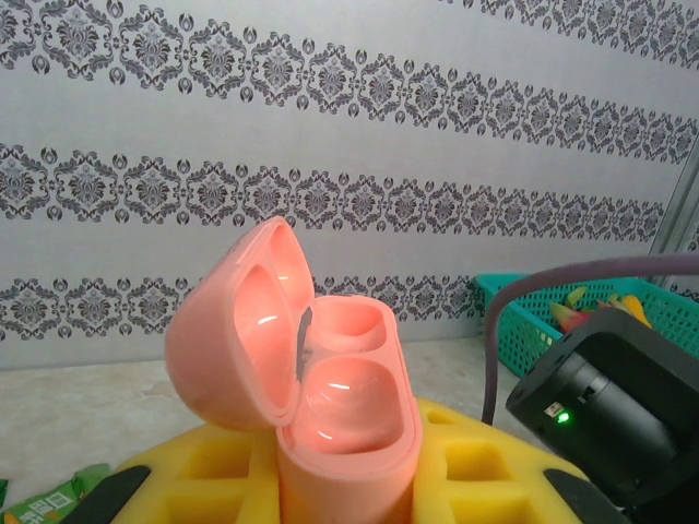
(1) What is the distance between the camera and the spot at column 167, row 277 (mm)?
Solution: 482 mm
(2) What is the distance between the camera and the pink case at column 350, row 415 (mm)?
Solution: 69 mm
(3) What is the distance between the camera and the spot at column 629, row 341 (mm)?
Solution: 174 mm
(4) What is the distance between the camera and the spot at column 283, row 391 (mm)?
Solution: 67 mm
